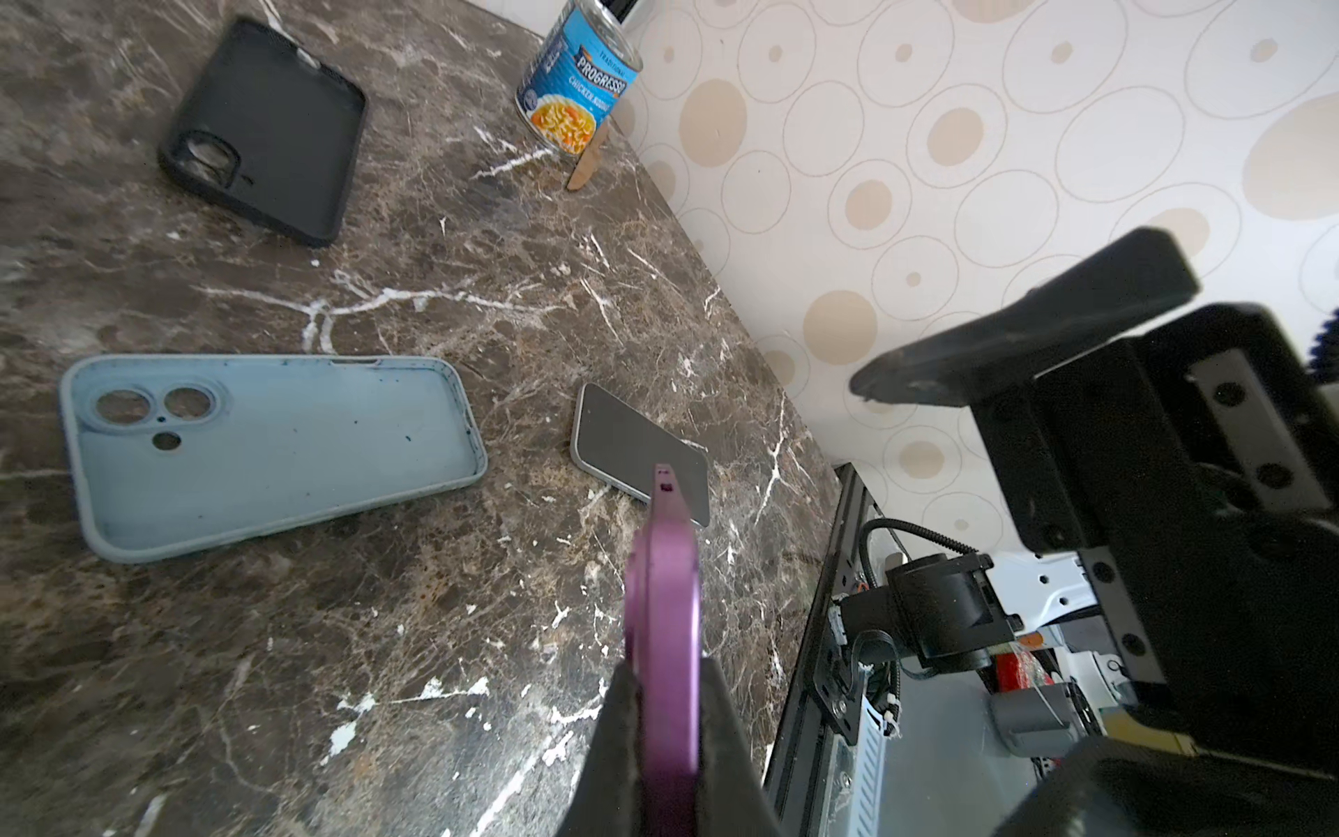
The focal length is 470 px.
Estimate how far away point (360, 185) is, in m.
0.30
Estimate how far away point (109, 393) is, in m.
0.18
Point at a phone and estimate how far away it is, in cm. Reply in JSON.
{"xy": [621, 443], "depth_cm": 36.3}
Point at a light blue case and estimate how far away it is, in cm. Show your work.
Location: (318, 437)
Endpoints: (259, 355), (290, 527)
Apparent size = √((290 - 259)² + (527 - 355)²) = 175 px
Physical size ≈ 7.7 cm
Depth = focal length · physical size / apparent size = 470 · 7.7 / 175 = 20.7 cm
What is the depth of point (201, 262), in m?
0.22
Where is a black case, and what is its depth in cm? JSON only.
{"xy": [258, 146], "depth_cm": 26.0}
